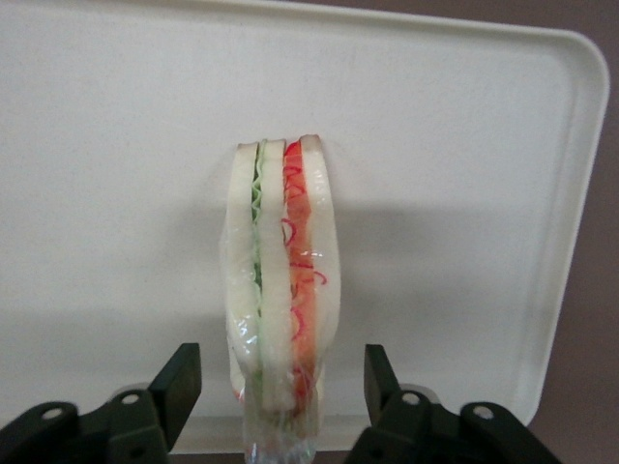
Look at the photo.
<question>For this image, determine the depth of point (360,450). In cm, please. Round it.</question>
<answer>Its depth is about 8 cm.</answer>
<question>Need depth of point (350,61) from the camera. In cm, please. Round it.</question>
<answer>Looks like 20 cm.</answer>
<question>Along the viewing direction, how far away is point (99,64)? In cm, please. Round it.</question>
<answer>Its depth is about 19 cm.</answer>
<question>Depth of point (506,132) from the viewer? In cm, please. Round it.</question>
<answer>Around 22 cm.</answer>
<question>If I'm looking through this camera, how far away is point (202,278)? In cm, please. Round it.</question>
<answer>Somewhere near 22 cm.</answer>
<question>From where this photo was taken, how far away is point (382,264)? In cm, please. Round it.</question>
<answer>Depth: 23 cm.</answer>
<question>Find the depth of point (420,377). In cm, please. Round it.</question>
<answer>Estimated at 25 cm.</answer>
